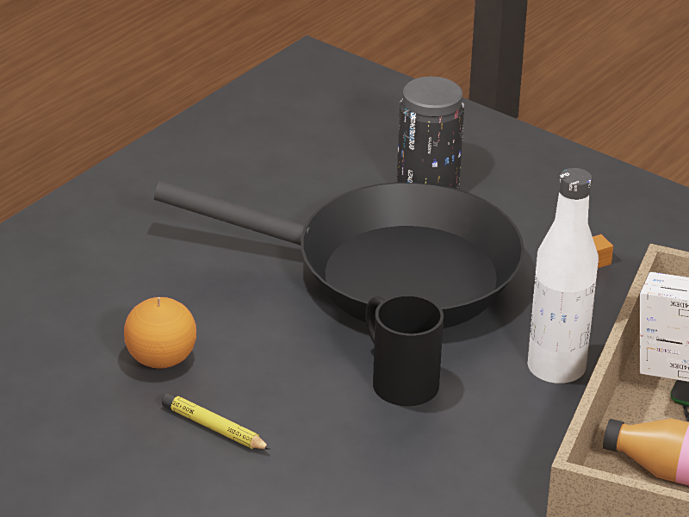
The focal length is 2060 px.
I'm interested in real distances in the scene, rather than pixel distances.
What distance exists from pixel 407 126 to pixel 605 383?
0.433 metres

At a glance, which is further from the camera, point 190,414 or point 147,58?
point 147,58

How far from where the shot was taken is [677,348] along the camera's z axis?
198.6 cm

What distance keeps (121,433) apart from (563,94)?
6.459 feet

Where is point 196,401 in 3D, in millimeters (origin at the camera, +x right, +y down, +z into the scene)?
(-147, 142, 2052)

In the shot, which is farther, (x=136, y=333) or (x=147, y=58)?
(x=147, y=58)

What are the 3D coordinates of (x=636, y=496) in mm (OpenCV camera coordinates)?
(264, 215, 1853)

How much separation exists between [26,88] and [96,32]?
240 millimetres

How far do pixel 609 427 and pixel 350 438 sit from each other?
0.253m

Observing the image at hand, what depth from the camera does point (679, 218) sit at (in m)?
2.333

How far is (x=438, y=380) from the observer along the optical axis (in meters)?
2.063

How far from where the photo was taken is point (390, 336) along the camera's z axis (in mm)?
2008

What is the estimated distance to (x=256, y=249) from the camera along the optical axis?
2.267 meters

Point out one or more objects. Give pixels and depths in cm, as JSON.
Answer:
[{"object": "mug", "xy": [406, 348], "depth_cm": 201.0}, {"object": "pan", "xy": [391, 244], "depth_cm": 227.4}]

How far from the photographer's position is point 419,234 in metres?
2.290

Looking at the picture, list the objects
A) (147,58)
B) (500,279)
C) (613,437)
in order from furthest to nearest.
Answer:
(147,58)
(500,279)
(613,437)

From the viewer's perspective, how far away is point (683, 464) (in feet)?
6.320

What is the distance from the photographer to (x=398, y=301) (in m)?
2.054
